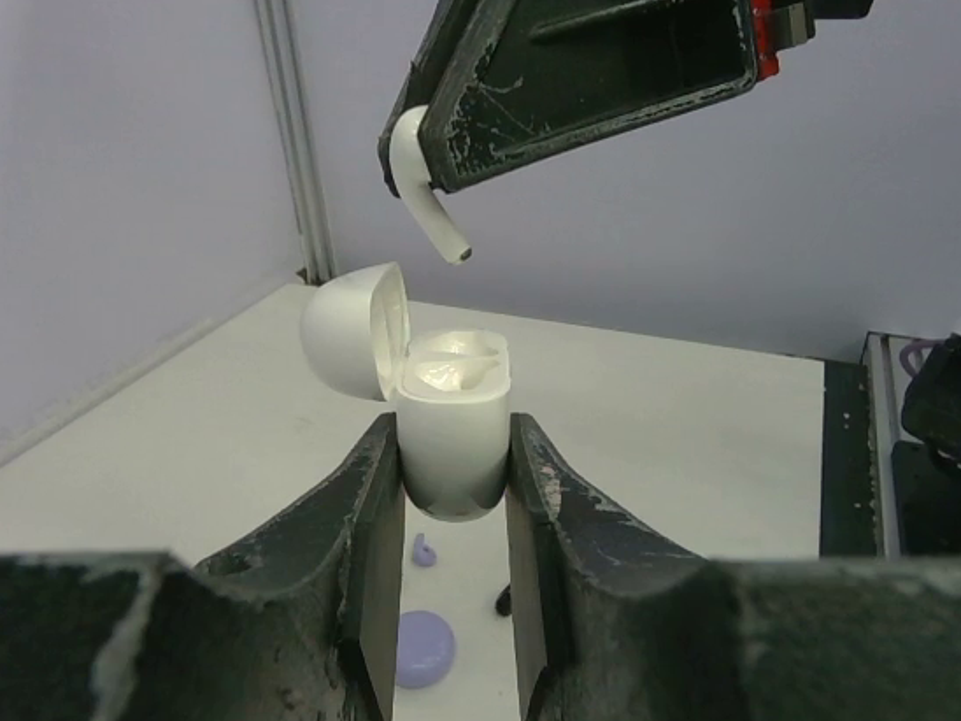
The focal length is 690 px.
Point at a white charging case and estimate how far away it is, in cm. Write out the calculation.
Location: (446, 379)
Opposite edges: (347, 274), (504, 481)
Size in the image = √((504 − 347)² + (481 − 274)²) = 260 px
Physical size ≈ 4.7 cm
Depth = focal length × physical size / size in the image = 690 × 4.7 / 260 = 12.5 cm
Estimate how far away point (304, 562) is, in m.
0.074
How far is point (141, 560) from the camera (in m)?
0.035
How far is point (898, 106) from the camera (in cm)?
64.6
